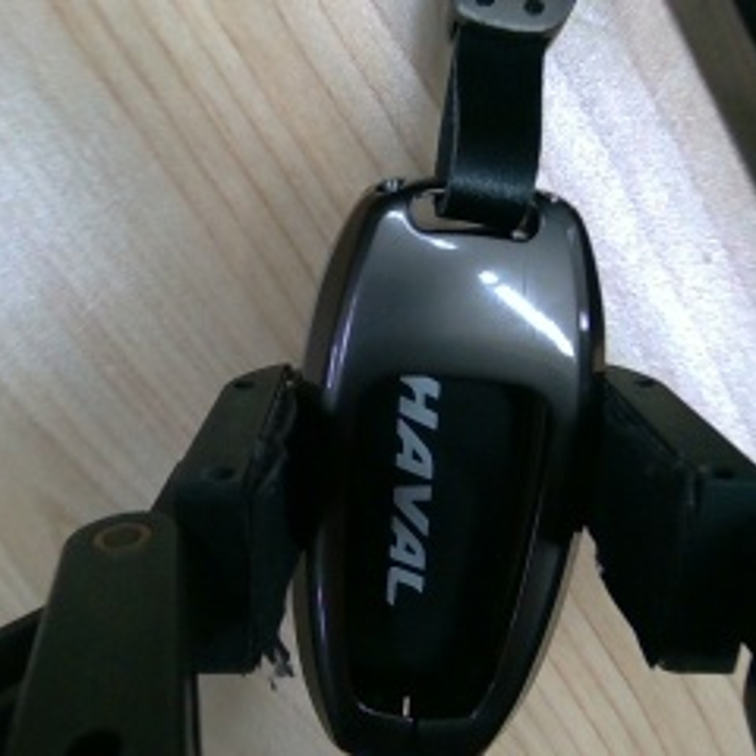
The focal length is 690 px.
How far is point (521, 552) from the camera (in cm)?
8.6
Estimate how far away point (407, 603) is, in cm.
8.8
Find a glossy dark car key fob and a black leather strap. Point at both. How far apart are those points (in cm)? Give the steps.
Glossy dark car key fob: pixel (464, 316), depth ≈ 8.1 cm
Black leather strap: pixel (492, 108), depth ≈ 7.9 cm
Difference in the image plane ≈ 2.4 cm
Depth difference = 8.1 − 7.9 = 0.2 cm
Straight-line distance = √(difference in the image plane² + depth difference²) = √(2.4² + 0.2²) = 2.4 cm
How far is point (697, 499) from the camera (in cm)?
6.8
